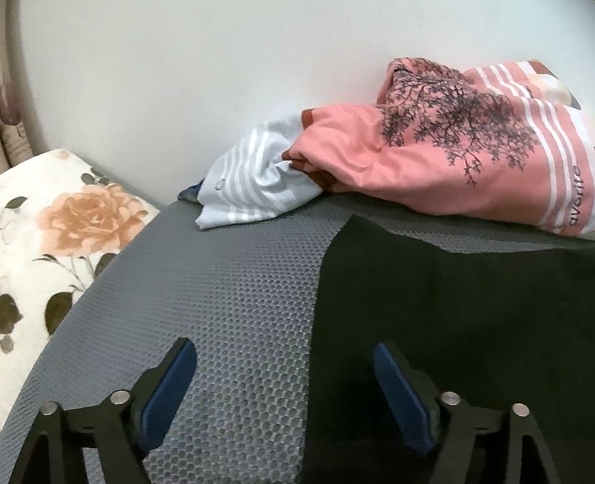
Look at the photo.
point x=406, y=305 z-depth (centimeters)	13.8
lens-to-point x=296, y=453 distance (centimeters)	10.8
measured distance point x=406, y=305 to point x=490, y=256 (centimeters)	8.2
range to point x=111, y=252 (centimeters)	30.4
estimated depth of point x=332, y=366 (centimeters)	12.5
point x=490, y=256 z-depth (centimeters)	15.5
